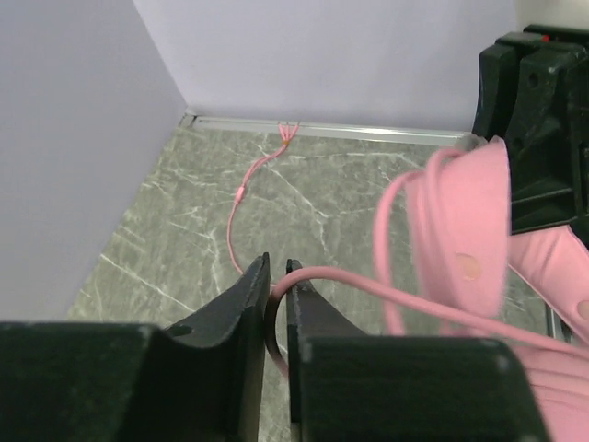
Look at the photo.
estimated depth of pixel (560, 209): 21.4 centimeters.
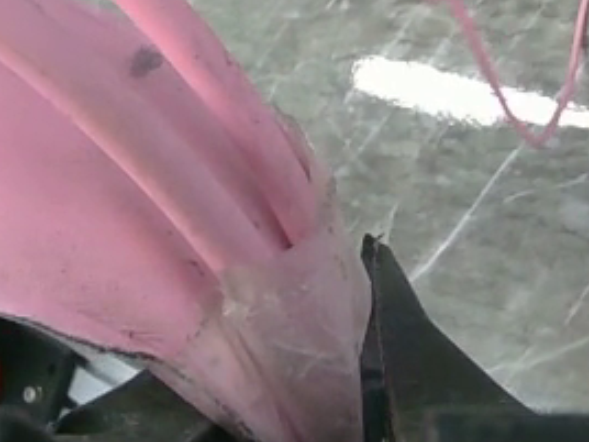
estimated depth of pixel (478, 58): 46.9 centimeters.
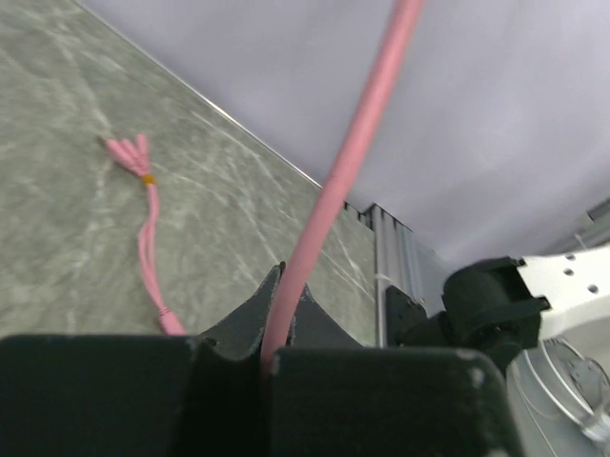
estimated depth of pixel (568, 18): 46.1 centimeters.
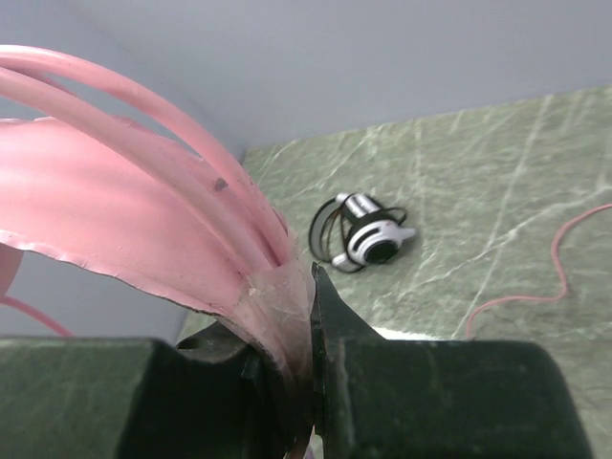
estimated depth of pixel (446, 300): 61.1 centimeters.
